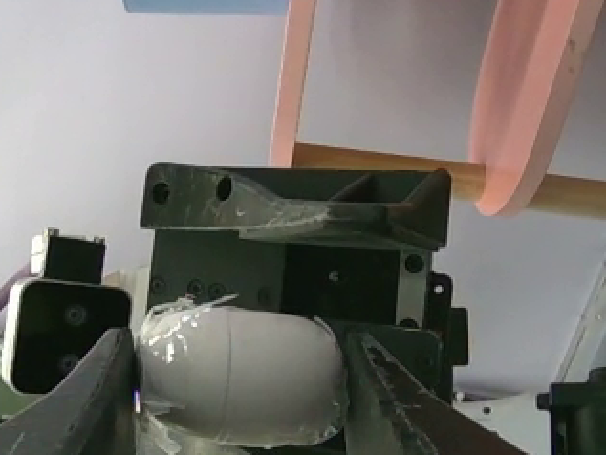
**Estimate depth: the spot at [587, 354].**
That's 82.4 cm.

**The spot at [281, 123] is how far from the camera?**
The depth is 48.4 cm.

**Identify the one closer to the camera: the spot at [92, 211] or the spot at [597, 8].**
The spot at [597, 8].

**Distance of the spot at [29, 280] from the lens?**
The spot at [29, 280] sits about 26.2 cm away.

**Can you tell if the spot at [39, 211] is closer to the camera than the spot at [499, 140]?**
No

